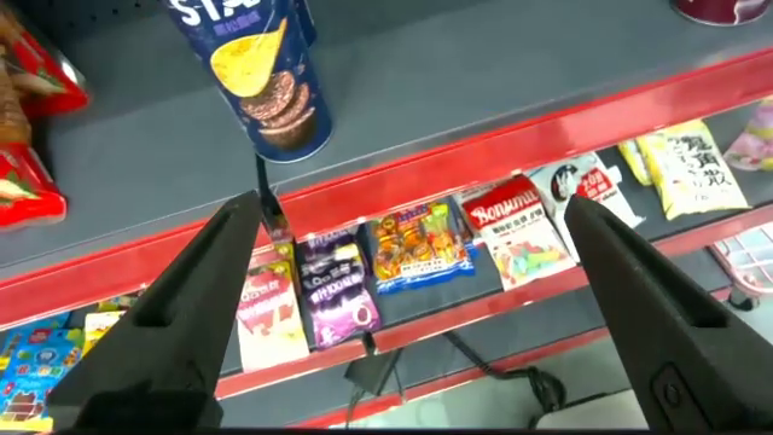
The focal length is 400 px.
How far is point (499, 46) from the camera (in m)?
0.325
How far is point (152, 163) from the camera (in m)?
0.318
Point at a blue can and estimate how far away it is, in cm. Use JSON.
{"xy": [243, 32], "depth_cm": 20.9}
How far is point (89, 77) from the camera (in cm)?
39.0
